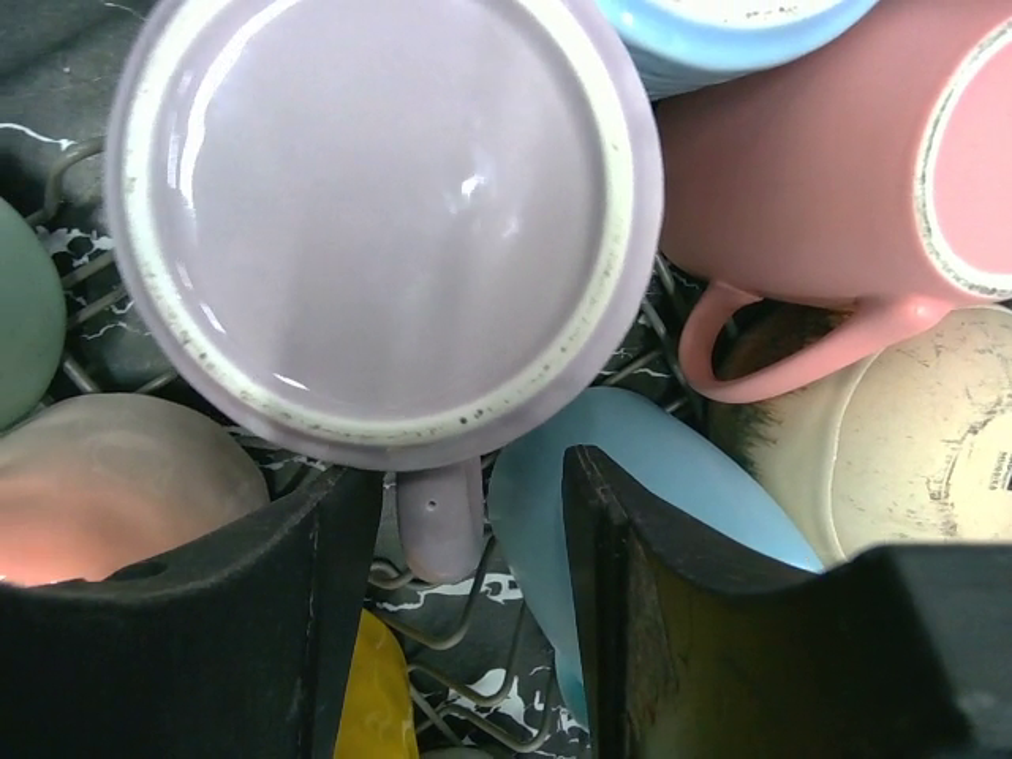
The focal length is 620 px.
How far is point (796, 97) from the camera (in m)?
0.140
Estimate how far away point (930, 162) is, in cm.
12.0
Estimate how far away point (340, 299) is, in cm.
10.6
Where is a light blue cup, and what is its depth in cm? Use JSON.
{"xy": [683, 459], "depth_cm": 17.1}
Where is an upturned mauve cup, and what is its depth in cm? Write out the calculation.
Location: (380, 206)
Edge pixels: (130, 291), (644, 291)
Size in the image = 644 - 130 = 514 px
Actual size: about 8.7 cm
Distance from the camera = focal length * actual size / size in the image = 620 * 8.7 / 514 = 10.5 cm
